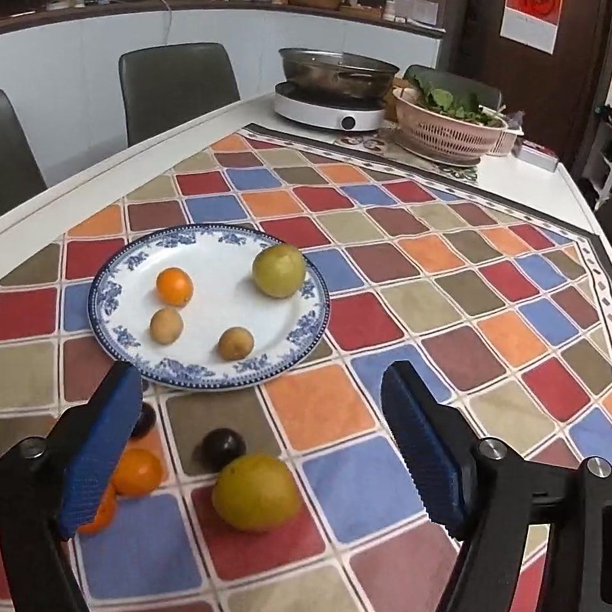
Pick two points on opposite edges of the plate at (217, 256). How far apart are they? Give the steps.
Real span ≈ 21.3 cm
Edges: (88, 306), (329, 306)
Span in pixels = 329 - 88 = 241 px
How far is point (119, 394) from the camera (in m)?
0.095
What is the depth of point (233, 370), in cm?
29.5
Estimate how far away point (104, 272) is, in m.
0.369
